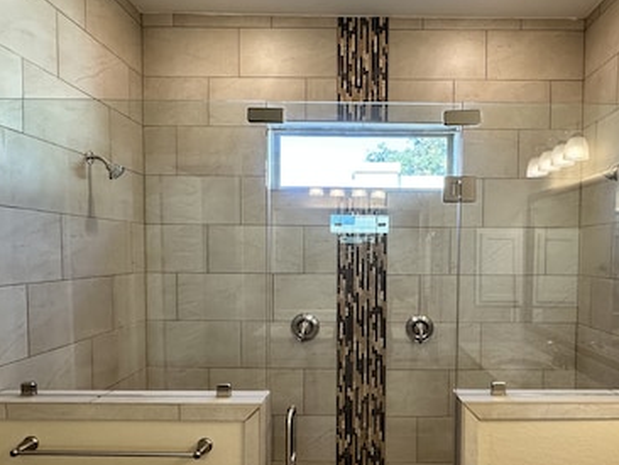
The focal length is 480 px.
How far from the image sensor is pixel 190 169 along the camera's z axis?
2304 millimetres

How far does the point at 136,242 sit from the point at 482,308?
1629mm

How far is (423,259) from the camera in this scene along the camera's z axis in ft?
7.30

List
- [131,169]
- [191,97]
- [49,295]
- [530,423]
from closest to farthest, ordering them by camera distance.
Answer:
[530,423] → [49,295] → [131,169] → [191,97]

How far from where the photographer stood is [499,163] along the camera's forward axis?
2093 millimetres

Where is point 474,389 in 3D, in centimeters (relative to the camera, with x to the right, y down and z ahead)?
(60, 57, 162)

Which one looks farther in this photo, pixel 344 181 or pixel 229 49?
pixel 229 49

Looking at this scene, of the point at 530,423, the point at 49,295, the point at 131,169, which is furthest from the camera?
the point at 131,169

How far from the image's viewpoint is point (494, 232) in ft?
6.99

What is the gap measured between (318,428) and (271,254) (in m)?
0.95

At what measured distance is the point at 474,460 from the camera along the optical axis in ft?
4.79

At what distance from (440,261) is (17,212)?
1.71 metres

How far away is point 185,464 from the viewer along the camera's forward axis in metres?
1.55

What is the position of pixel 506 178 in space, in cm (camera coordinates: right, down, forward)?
(90, -24, 211)

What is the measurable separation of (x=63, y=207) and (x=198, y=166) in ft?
1.88

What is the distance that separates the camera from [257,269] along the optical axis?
7.32 feet

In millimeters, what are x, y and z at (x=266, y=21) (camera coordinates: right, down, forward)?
(-217, -1164, 2820)

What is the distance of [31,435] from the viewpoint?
162 cm

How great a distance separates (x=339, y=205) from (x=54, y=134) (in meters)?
1.18

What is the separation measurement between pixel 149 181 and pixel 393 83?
1.43 metres

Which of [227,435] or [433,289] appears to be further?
[433,289]

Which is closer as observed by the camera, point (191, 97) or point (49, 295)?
point (49, 295)

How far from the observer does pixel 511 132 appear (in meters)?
2.11
